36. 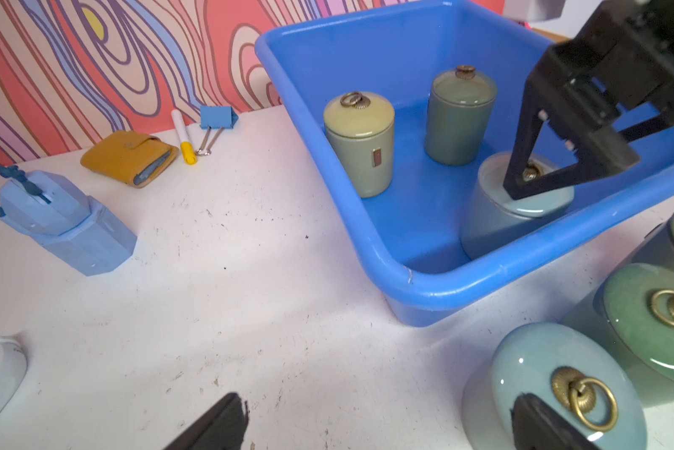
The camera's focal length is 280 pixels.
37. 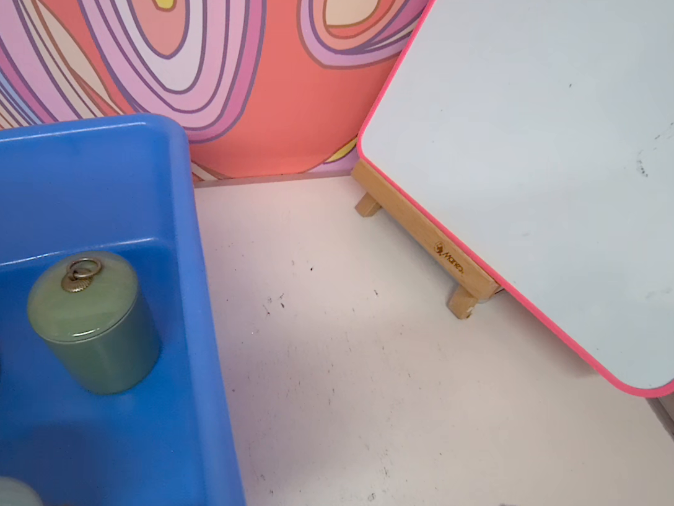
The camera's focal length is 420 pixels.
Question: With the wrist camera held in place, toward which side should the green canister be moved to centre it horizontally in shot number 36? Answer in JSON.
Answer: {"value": "left"}

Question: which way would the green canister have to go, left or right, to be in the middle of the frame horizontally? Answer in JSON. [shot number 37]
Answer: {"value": "right"}

